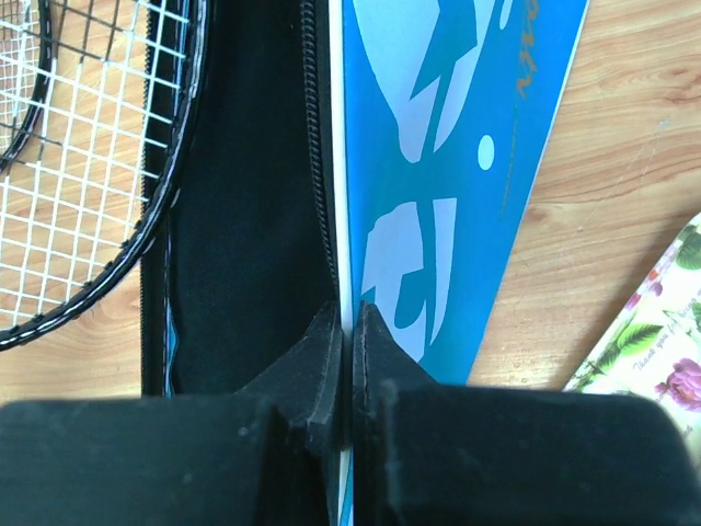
Tell me how far into the scene the spot at (x=574, y=24) sits, measured from the camera. Tell me briefly. Answer: It's 0.265 m away.
What's nearer the camera in this picture, the spot at (x=43, y=201) or the spot at (x=572, y=205)? Tell me briefly. Answer: That would be the spot at (x=572, y=205).
In this image, is the spot at (x=535, y=378) over 0.1 m away from the camera? Answer: yes
Need depth of the spot at (x=552, y=376) from the camera. Tell me briefly. Answer: The depth is 0.275 m.
